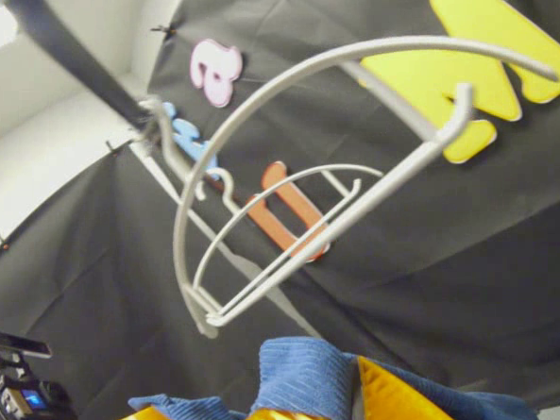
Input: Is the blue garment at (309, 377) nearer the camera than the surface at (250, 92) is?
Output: Yes
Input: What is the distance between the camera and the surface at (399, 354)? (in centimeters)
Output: 86.5 centimeters
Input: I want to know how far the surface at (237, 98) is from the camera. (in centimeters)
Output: 76.2 centimeters
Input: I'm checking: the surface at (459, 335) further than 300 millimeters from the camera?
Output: Yes
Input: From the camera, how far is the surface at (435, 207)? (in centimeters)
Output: 56.4 centimeters
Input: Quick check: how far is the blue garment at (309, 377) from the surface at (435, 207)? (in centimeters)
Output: 56.2 centimeters
